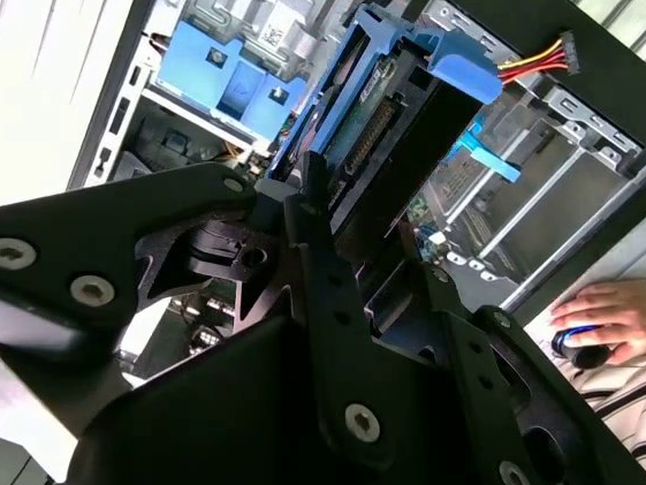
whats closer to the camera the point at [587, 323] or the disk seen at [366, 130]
The disk seen at [366, 130], it seems.

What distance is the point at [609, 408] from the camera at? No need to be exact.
Roughly 72 cm.

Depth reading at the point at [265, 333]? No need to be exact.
8 cm or so.

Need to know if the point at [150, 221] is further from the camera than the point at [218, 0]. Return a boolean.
false

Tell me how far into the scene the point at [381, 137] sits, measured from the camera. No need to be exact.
Close to 13 cm.

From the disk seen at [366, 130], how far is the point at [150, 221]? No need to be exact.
7 cm

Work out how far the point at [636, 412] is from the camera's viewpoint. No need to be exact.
It's roughly 68 cm from the lens.

